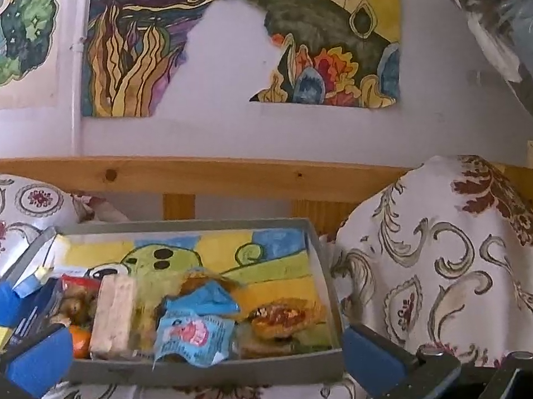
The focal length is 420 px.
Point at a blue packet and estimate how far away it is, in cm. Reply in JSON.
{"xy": [201, 339], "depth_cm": 33.1}
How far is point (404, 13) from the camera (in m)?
0.549
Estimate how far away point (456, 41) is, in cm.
54.1
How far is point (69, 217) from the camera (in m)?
0.580
